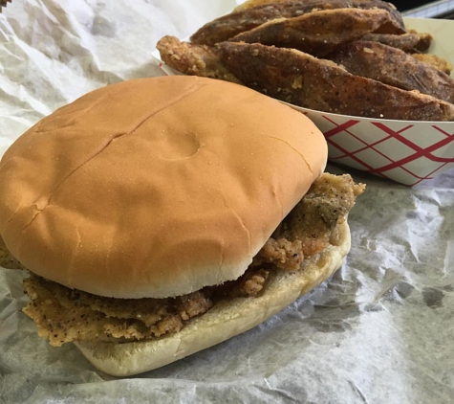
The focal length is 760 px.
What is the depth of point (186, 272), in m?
0.243
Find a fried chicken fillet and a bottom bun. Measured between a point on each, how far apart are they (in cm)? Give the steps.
Fried chicken fillet: pixel (176, 311), depth ~ 25.7 cm
Bottom bun: pixel (219, 319), depth ~ 26.1 cm
Difference in the image plane ~ 1.5 cm
Depth difference = 26.1 - 25.7 = 0.4 cm
Distance = sqrt(difference in the image plane**2 + depth difference**2) = sqrt(1.5**2 + 0.4**2) = 1.6 cm
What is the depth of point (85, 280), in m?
0.243
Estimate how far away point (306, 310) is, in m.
0.288
